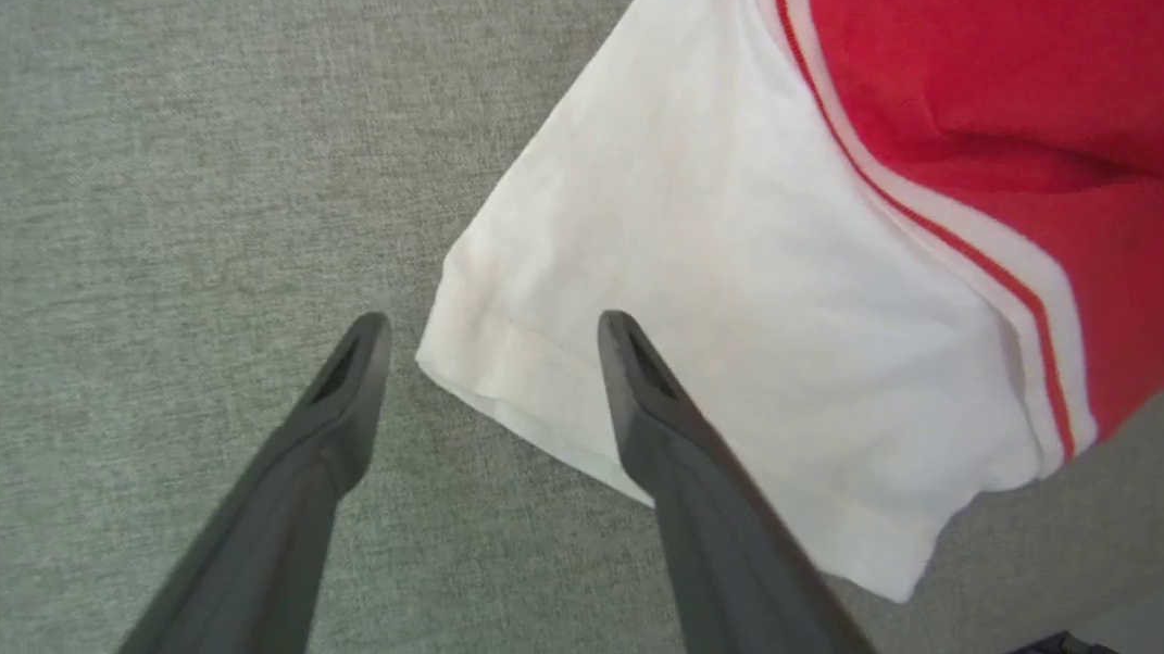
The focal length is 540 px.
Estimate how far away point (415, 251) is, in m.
0.124
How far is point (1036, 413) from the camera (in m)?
0.109
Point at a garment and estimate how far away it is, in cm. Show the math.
Pixel: (699, 205)
Opposite edges: (574, 83), (1081, 447)
Size in the image = √((1081 − 574)² + (447 − 83)²) = 624 px
True size ≈ 13.5 cm
Distance = focal length × true size ÷ size in the image = 540 × 13.5 ÷ 624 = 11.7 cm
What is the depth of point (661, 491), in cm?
7.2
